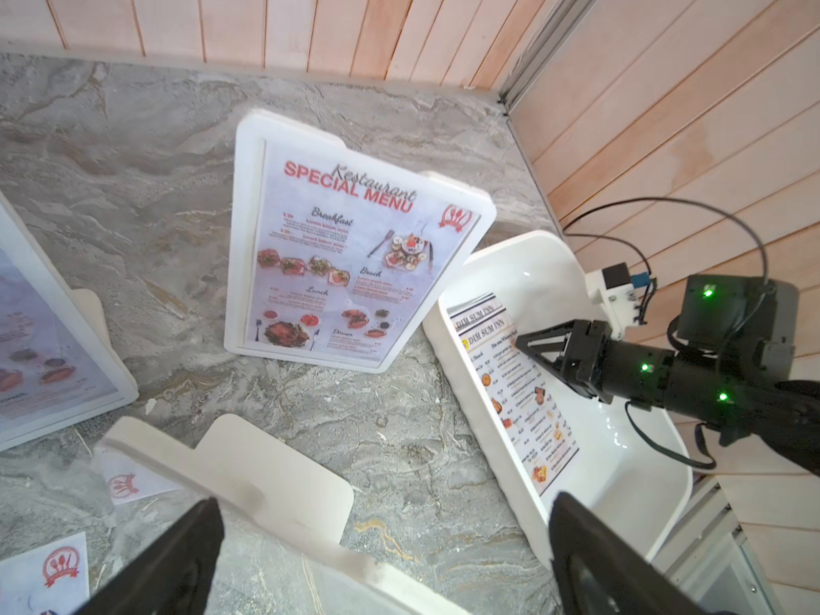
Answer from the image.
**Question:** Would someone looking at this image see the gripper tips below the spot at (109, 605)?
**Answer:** No.

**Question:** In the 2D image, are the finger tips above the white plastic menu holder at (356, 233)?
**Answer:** No.

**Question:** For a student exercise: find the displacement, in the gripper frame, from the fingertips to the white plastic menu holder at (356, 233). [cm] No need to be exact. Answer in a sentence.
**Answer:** It's 2 cm to the left, 3 cm up and 17 cm forward.

